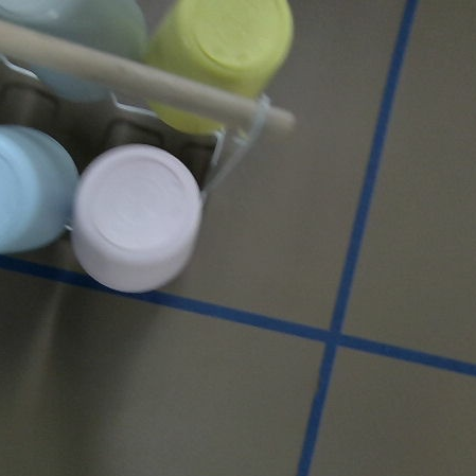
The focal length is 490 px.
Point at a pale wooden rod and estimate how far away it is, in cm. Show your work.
Pixel: (127, 76)
Endpoints: (45, 66), (55, 37)
Apparent span = √((55 − 45)² + (66 − 37)²) = 31 px
Physical span ≈ 1.3 cm
Distance = focal length × physical span ÷ apparent span = 490 × 1.3 ÷ 31 = 20.5 cm
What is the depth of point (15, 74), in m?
0.371
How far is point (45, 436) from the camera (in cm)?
36.7
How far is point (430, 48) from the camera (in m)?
0.409
